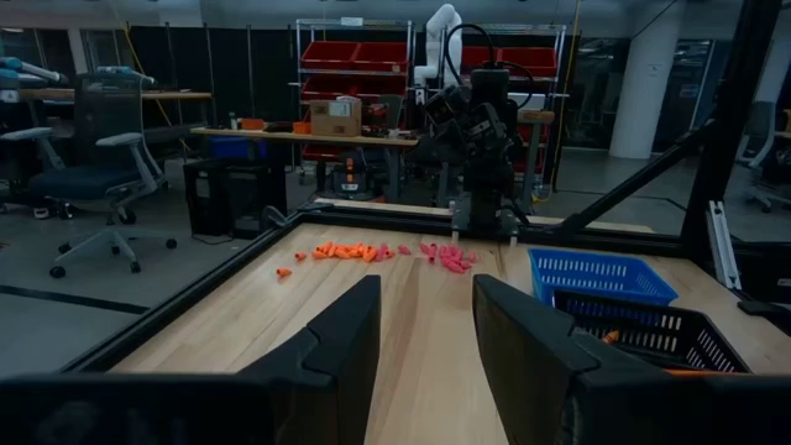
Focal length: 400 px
the black basket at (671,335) depth ... 0.43 meters
the black basket offset from gripper (L/R) ... Right 0.29 meters
vertical error from the gripper's centerline to the black basket, wrist view ... Down 0.20 meters
